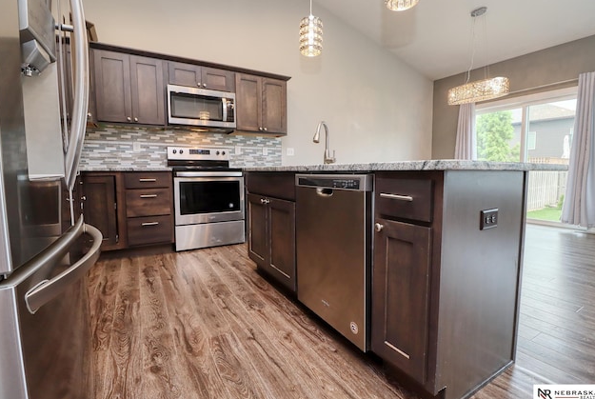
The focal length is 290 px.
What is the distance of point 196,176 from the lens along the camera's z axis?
3.07m

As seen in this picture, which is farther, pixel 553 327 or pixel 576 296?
pixel 576 296

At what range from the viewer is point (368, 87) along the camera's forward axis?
194 inches

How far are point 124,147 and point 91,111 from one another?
538 mm

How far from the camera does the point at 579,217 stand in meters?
3.95

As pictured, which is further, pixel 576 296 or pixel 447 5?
pixel 447 5

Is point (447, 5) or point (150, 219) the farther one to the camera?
point (447, 5)

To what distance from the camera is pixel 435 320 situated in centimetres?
96

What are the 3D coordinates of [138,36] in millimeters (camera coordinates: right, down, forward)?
(-1783, -1828, 3211)

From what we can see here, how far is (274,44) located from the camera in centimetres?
399

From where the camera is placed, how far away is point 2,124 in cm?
40

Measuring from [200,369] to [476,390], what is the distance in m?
1.15

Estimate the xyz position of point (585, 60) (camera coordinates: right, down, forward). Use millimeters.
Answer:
(3930, -1901, 3880)

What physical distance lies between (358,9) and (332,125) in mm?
1680

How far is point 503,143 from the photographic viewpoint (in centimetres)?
501

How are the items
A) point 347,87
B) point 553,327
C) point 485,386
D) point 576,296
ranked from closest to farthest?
point 485,386 → point 553,327 → point 576,296 → point 347,87

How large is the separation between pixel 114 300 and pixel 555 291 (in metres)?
3.09

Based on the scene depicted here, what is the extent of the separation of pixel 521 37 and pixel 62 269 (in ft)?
18.6

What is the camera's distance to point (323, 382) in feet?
3.92

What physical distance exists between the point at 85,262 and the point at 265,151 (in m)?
3.45

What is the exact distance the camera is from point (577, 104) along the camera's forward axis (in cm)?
392

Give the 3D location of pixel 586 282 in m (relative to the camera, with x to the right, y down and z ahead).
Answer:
(2.22, 0.63, 2.19)

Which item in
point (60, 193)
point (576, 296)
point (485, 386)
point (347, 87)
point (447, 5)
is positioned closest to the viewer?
point (60, 193)
